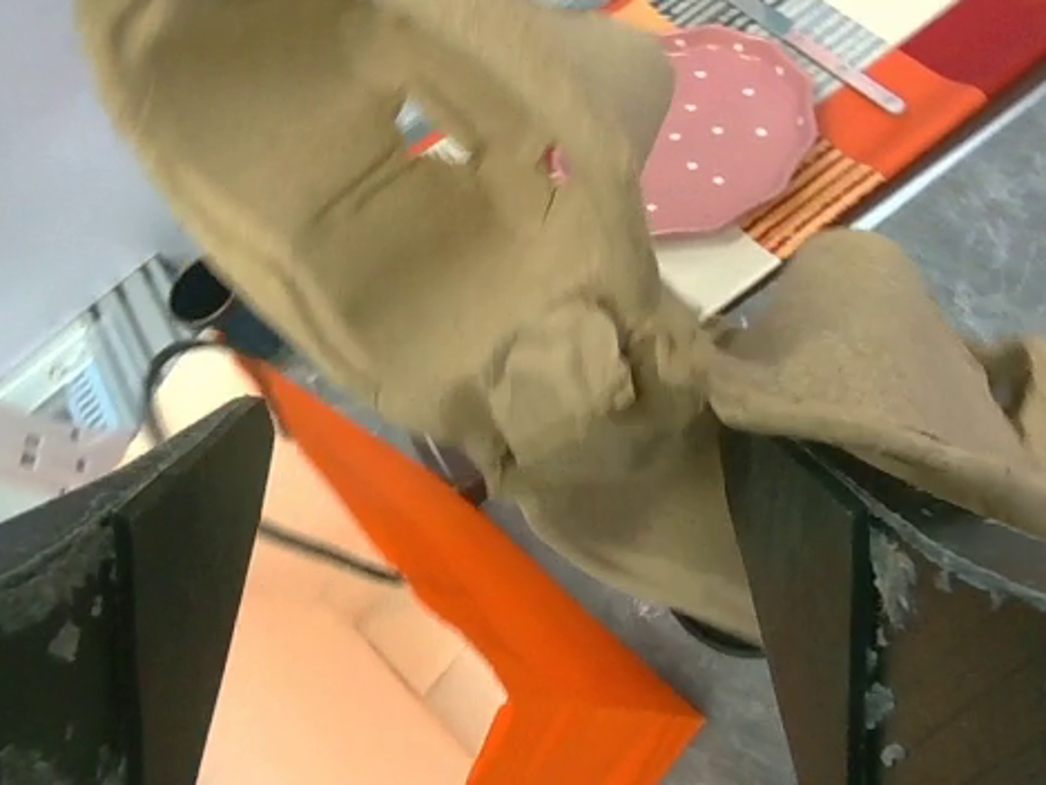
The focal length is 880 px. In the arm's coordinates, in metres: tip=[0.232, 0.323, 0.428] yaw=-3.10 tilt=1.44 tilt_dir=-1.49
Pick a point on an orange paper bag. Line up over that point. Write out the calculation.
Orange paper bag: at (467, 652)
Spot straight below the gripper: (495, 418)
Gap right in the image ≈ -0.059 m
Gap up in the image ≈ -0.010 m
Image right, in the arm's axes = (cos(yaw), sin(yaw)) = (cos(-3.10), sin(-3.10)) = (-0.999, -0.042)
Image up, in the arm's axes = (-sin(yaw), cos(yaw)) = (0.042, -0.999)
Move = gap right * image right + gap up * image up = -0.059 * (-0.999, -0.042) + (-0.010) * (0.042, -0.999) = (0.059, 0.012) m
New position = tip + move = (0.232, 0.323) + (0.059, 0.012) = (0.291, 0.335) m
Length of the move = sqrt(0.059^2 + 0.012^2) = 0.060 m
Lined up before the move (within 0.02 m)? 0.060 >= 0.02, so no
